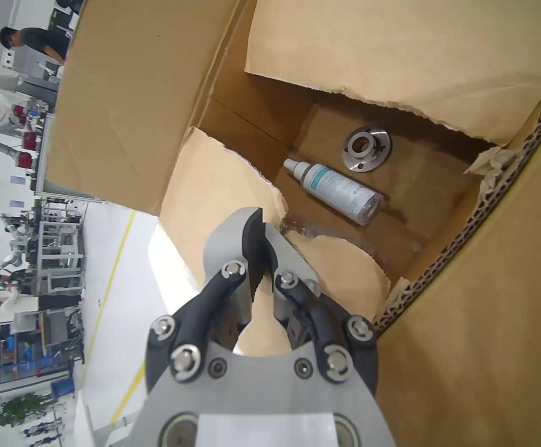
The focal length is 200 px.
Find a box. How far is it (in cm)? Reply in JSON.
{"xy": [132, 148], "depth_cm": 21.2}
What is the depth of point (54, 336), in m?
3.707
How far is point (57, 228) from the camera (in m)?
3.945
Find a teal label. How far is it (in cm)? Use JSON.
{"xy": [323, 171], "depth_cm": 25.0}
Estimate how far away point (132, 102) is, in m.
0.193
